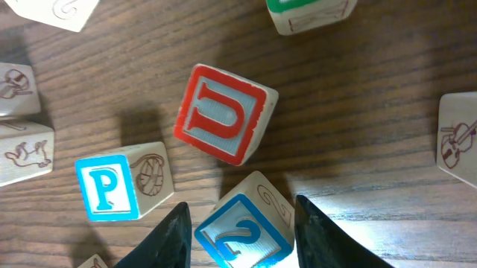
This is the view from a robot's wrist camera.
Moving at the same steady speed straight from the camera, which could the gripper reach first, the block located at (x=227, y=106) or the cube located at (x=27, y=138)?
the block
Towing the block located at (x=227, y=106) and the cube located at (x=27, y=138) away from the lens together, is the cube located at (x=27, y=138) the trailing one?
no
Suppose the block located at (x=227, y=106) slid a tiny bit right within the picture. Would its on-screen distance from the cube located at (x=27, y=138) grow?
yes
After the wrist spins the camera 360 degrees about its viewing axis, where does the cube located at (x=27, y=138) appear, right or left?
left
